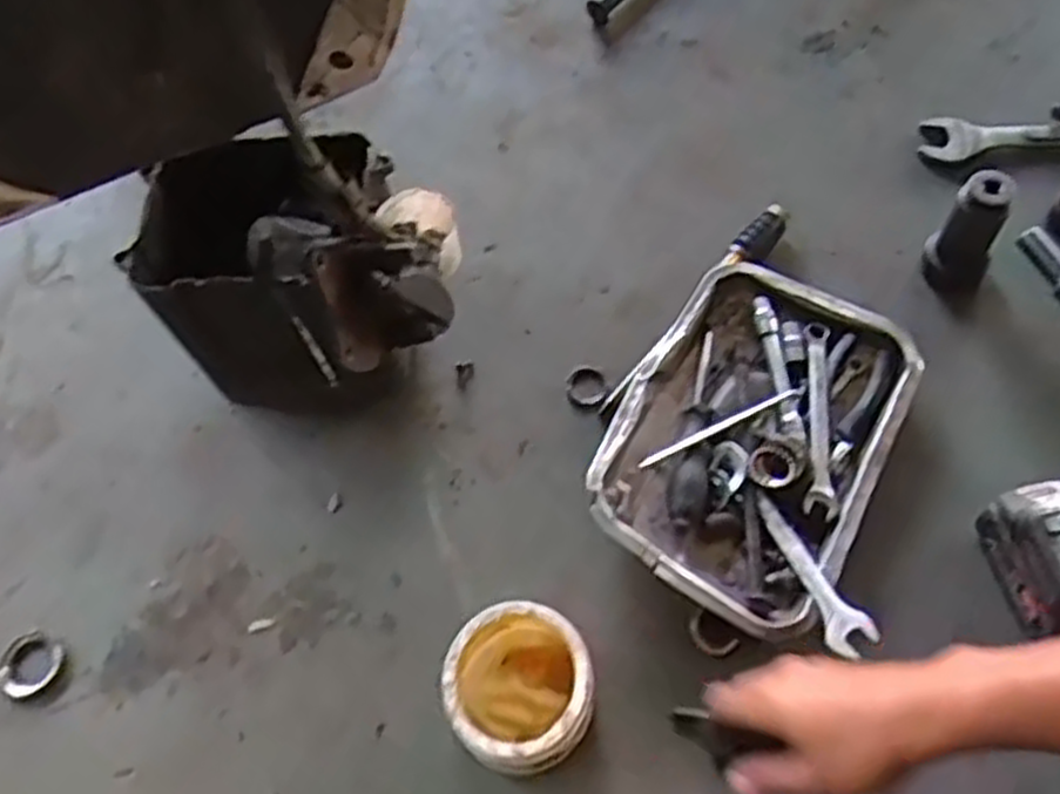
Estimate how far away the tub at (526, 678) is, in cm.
67.6
